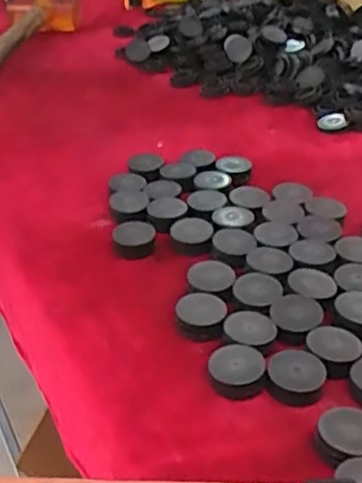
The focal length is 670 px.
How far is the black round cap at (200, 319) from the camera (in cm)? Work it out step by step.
Edges: (174, 313), (227, 313)
Physical size ≈ 3.5 cm
Apparent size = 227 - 174 = 53 px
Distance = focal length × physical size / apparent size = 670 × 3.5 / 53 = 44.2 cm
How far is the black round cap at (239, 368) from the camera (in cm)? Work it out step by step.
Edges: (206, 370), (265, 370)
Physical size ≈ 3.5 cm
Apparent size = 265 - 206 = 59 px
Distance = focal length × physical size / apparent size = 670 × 3.5 / 59 = 39.7 cm
